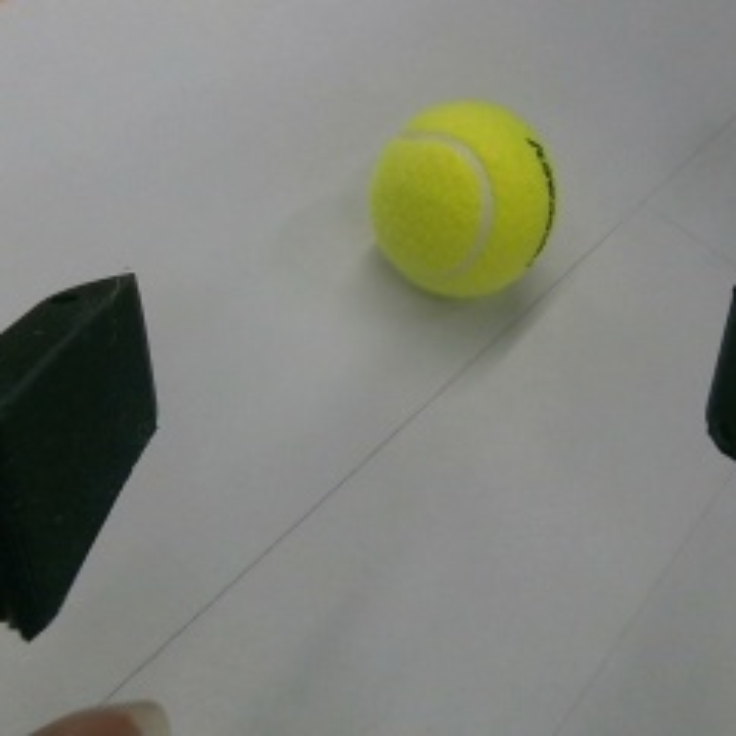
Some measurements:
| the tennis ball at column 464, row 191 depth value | 0.207 metres |
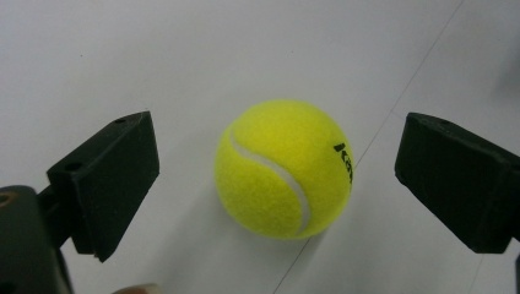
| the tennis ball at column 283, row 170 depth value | 0.098 metres |
